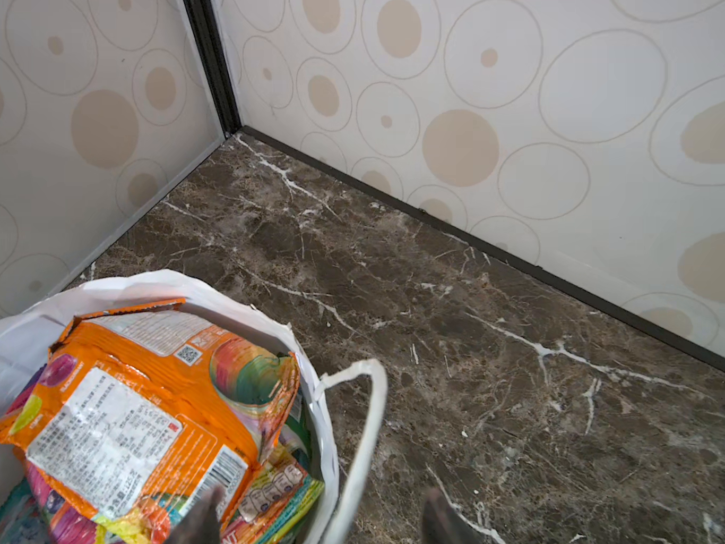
Tell me if the orange packet near column 152, row 414 would slide into a 5 centimeters opening without touching the sides.
Answer: No.
Depth to the orange packet near column 152, row 414, please.
Answer: 18.4 centimeters.
